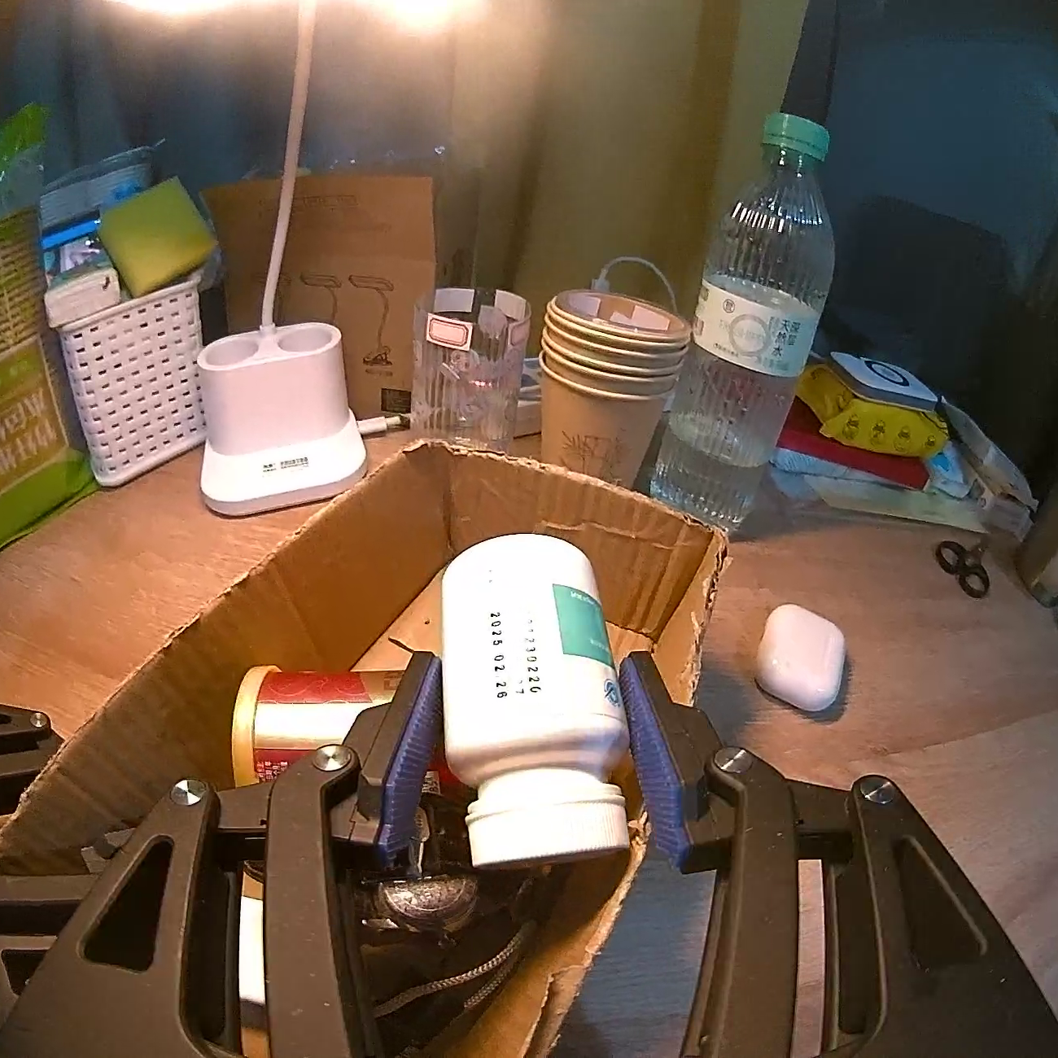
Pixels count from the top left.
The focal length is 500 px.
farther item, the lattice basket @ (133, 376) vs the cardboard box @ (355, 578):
The lattice basket.
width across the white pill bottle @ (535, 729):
3.7cm.
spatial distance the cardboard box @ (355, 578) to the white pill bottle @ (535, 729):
11.4cm.
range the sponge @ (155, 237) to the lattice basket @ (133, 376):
8.5cm.
